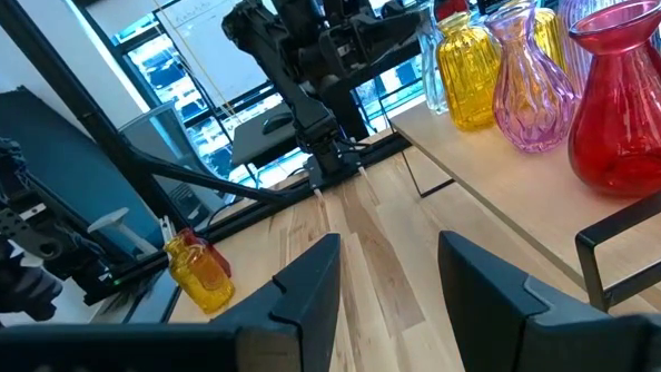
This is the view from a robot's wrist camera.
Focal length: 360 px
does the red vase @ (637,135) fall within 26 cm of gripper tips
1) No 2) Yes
2
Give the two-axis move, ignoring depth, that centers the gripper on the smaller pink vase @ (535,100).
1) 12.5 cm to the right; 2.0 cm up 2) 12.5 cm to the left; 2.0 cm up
1
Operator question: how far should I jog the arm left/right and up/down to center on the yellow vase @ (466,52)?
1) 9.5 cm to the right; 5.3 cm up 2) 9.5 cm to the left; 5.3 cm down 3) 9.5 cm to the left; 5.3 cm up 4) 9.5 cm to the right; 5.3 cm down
1
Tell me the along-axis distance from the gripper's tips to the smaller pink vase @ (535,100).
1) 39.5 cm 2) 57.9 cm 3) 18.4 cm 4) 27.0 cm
3
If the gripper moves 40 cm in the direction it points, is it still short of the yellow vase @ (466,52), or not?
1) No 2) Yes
1
